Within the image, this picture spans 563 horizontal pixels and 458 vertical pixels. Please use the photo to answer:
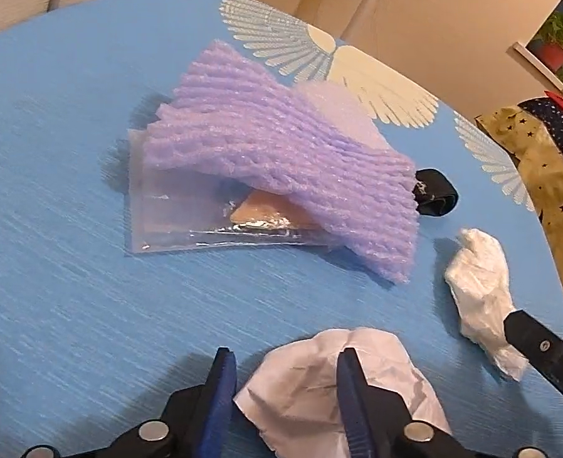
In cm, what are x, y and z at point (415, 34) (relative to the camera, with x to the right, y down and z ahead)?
(47.9, -71.6, 122.4)

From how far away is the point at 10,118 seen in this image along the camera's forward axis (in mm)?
145

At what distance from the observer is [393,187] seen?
0.660 feet

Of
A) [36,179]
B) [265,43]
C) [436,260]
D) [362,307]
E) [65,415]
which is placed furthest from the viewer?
[265,43]

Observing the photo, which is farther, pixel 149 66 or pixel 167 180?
pixel 149 66

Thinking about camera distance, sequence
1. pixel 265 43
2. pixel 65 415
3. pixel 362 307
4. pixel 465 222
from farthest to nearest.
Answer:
pixel 265 43 → pixel 465 222 → pixel 362 307 → pixel 65 415

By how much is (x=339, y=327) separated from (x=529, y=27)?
150.2 cm

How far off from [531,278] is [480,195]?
0.300ft

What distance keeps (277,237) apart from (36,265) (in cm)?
10.1

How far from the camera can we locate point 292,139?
16.9 centimetres

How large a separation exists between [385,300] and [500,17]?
4.677ft

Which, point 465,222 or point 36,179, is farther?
point 465,222

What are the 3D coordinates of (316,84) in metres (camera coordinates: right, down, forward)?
(0.025, -0.108, 0.274)

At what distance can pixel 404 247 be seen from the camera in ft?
0.60

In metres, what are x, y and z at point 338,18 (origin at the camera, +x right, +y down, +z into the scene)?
(0.204, -0.773, 1.256)

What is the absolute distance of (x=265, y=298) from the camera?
14.9 cm

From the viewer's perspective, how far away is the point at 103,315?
11.7cm

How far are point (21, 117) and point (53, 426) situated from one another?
14.0 centimetres

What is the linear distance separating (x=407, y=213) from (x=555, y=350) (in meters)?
0.10

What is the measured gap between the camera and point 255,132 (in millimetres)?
157

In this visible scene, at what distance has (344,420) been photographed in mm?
100

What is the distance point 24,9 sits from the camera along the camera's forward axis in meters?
0.19

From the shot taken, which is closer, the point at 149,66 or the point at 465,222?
the point at 149,66
